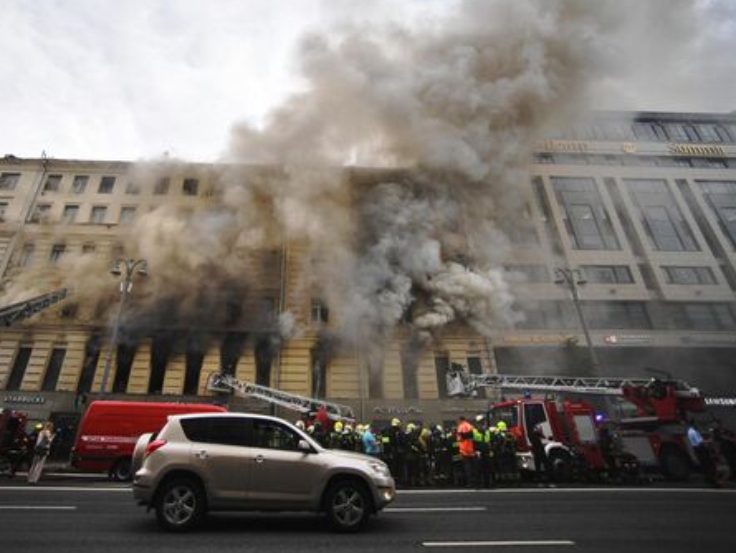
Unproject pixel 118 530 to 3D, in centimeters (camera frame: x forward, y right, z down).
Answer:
(532, -380, 383)

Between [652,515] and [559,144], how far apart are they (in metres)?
36.7

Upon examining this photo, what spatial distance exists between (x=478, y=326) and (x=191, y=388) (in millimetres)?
17878

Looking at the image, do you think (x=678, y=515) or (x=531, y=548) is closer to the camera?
(x=531, y=548)

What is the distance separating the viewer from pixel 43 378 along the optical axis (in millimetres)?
20953

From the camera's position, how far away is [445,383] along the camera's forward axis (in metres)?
25.0

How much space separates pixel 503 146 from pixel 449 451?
1698 cm

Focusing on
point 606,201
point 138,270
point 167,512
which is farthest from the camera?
point 606,201

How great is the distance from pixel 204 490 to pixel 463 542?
149 inches

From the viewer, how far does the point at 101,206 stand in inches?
1053

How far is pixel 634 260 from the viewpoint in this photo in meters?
34.3

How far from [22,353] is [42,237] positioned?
28.9ft

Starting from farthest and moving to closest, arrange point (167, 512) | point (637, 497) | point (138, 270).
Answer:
point (138, 270)
point (637, 497)
point (167, 512)

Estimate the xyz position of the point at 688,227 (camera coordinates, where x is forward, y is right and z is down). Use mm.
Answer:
(37498, 27080, -4317)

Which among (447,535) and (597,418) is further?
(597,418)

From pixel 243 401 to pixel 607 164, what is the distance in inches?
1512

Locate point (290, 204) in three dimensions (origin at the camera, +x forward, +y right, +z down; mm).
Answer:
(22336, -4898, -4348)

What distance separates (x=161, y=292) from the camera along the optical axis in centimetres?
2201

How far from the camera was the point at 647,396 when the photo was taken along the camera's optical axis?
55.4ft

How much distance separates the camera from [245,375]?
2259 cm

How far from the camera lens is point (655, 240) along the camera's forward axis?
36034 mm

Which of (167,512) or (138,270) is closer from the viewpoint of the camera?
(167,512)

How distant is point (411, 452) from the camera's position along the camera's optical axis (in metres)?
12.7
